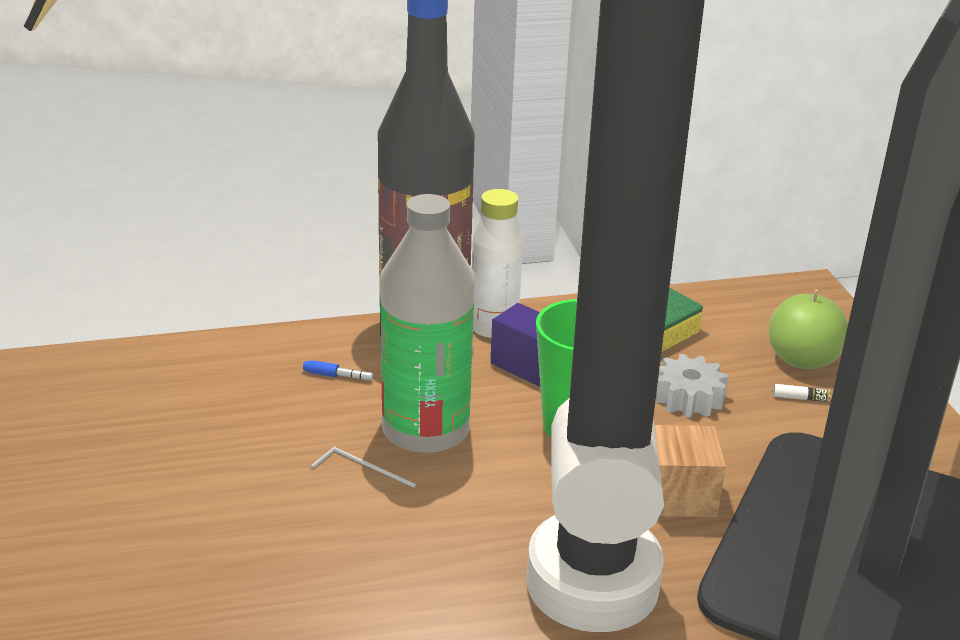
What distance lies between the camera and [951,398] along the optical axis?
7.697ft

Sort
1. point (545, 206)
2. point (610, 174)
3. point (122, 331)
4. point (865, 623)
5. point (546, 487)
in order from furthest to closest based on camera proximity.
point (545, 206) → point (122, 331) → point (546, 487) → point (865, 623) → point (610, 174)

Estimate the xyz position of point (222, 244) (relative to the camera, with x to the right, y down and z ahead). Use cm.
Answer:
(-55.0, -16.1, 274.0)

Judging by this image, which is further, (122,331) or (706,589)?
(122,331)

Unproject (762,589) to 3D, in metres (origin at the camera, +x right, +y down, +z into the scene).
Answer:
(0.185, 0.176, 0.839)

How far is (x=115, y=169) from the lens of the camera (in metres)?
3.024

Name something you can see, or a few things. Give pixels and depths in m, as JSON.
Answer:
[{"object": "bottle", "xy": [426, 333], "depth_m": 0.907}, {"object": "hex key", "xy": [364, 463], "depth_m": 0.948}]

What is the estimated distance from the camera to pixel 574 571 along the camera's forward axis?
0.812 metres

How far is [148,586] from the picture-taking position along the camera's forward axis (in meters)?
0.838

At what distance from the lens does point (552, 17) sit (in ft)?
7.952

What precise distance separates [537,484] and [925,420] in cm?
28.4

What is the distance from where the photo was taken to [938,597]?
2.750ft

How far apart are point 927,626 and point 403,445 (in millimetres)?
387

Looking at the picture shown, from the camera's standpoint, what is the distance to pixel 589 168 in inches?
26.73

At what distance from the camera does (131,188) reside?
9.661 feet

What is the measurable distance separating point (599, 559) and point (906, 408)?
0.687 feet

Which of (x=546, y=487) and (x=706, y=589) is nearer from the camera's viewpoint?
(x=706, y=589)

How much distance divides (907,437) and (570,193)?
1998 millimetres
